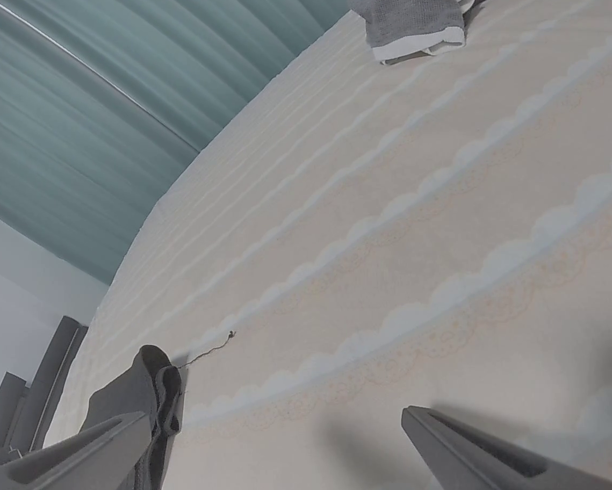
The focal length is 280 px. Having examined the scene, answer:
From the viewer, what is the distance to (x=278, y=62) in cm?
135.7

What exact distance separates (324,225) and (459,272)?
0.115m

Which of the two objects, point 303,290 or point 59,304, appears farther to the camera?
point 59,304

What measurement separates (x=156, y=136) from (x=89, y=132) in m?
0.454

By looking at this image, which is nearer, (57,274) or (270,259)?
(270,259)

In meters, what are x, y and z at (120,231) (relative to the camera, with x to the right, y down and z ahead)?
(-1.421, -0.131, 1.867)

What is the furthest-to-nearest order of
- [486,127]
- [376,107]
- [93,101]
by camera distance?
1. [93,101]
2. [376,107]
3. [486,127]

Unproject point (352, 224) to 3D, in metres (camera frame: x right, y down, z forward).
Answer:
(0.033, -0.014, 0.200)

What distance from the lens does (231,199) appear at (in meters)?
0.433

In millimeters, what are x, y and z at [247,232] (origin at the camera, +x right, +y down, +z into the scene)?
(-65, -14, 312)

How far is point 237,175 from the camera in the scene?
0.490 meters

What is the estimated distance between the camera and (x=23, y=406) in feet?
3.697

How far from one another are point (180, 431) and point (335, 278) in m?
0.176

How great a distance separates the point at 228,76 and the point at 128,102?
1.986 feet

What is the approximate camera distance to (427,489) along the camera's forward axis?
0.077 meters

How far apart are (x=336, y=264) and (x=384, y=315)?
0.056 m

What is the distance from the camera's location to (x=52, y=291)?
1.705m

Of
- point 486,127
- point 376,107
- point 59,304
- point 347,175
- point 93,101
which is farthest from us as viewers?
point 59,304

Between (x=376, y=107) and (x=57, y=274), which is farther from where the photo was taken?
(x=57, y=274)

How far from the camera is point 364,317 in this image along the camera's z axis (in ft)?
0.484

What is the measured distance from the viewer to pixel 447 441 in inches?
2.51

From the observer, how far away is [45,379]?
1.348 m

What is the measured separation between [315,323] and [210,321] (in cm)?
13.4
